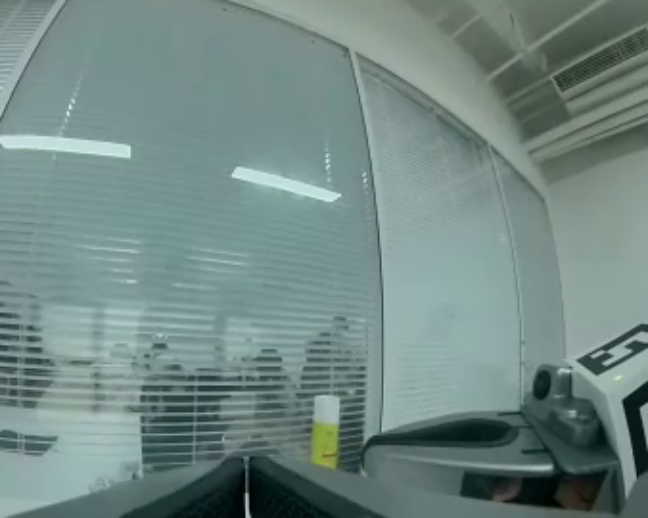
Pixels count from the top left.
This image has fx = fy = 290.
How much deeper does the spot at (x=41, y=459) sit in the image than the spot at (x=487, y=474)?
roughly 7.0 inches
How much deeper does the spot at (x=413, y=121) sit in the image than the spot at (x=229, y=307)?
roughly 28.5 inches
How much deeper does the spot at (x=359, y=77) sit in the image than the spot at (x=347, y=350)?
roughly 16.1 inches
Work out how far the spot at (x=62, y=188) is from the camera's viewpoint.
roughly 18.4 inches
